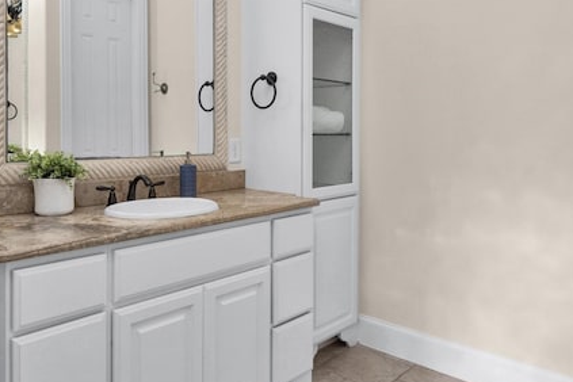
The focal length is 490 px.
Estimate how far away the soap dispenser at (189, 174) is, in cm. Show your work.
Opposite edges: (188, 151), (188, 197)
Physical span ≈ 19.5 cm
Span in the image = 197 - 151 = 46 px
Depth = focal length × physical span / span in the image = 490 × 19.5 / 46 = 207.7 cm
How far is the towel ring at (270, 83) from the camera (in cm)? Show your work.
Opposite edges: (263, 73), (263, 110)
Physical span ≈ 17.2 cm
Span in the image = 110 - 73 = 37 px
Depth = focal length × physical span / span in the image = 490 × 17.2 / 37 = 227.8 cm
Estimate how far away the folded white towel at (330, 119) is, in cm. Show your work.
Opposite edges: (312, 119), (345, 119)
Physical span ≈ 16.3 cm
Span in the image = 345 - 312 = 33 px
Depth = focal length × physical span / span in the image = 490 × 16.3 / 33 = 242.0 cm
